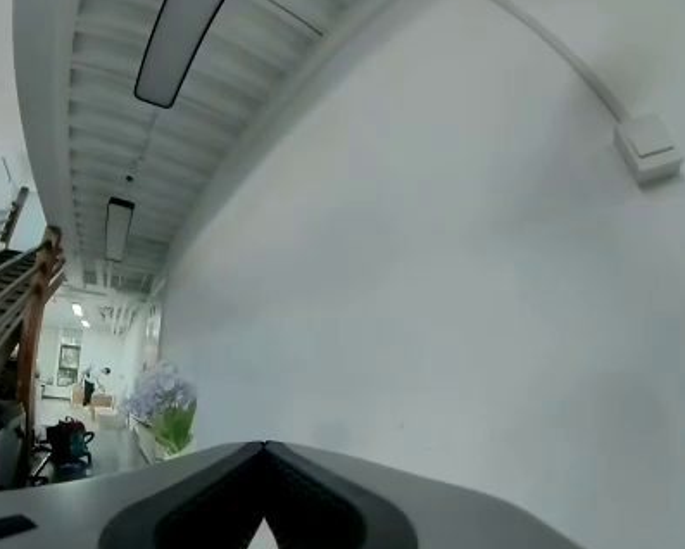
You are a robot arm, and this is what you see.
Which is at a greater distance from the camera, pixel (213, 339) or pixel (68, 249)?
=> Pixel (68, 249), it's more distant.
How long would a straight line from pixel (121, 258) to pixel (125, 225) be? (in meters)
=> My estimate is 0.75 m.
I'd like the distance from the camera to pixel (121, 258). (in meters)
=> Maybe 2.09 m.
What distance separates pixel (483, 389) from the camera? (in meters)
=> The camera is 0.40 m from pixel (483, 389).
I want to know how far pixel (254, 394) is from the camera. (in meters)
=> 0.80 m, roughly.
how far is pixel (213, 339) from pixel (68, 249) in real life
(in meters)
=> Roughly 2.70 m in a straight line.
